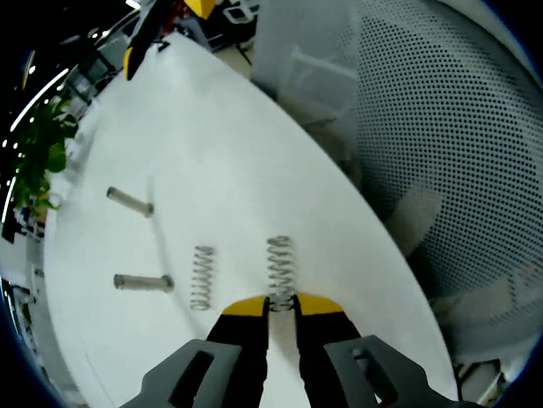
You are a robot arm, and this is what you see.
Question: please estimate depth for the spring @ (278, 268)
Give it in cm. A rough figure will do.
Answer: 13 cm

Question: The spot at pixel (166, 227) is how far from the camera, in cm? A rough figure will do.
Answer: 16 cm

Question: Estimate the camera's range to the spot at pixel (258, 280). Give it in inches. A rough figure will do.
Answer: 5 in

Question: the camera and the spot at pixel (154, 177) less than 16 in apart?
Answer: yep

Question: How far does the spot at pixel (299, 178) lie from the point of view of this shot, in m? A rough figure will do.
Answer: 0.15 m

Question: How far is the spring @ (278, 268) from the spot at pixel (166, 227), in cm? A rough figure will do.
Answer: 12 cm

